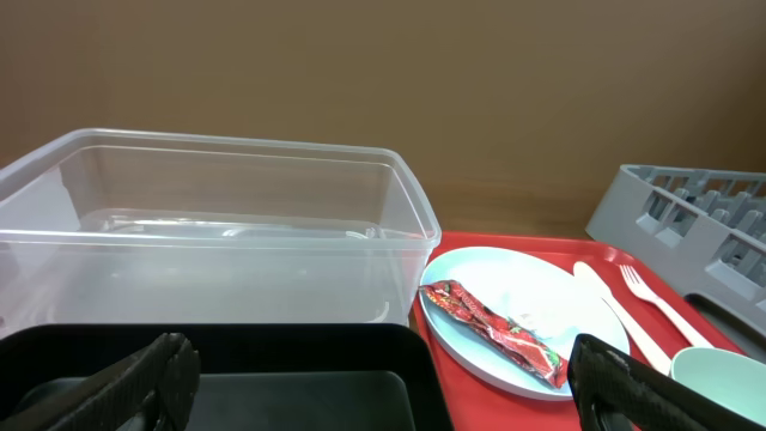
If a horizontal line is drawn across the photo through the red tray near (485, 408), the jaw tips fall above it.
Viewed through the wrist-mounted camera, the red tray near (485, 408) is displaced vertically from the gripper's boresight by 0.175 m down.
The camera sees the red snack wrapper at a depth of 0.332 m.
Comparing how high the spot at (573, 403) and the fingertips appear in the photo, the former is lower.
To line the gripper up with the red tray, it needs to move 0.073 m right.
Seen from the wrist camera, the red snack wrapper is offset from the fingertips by 0.098 m right.
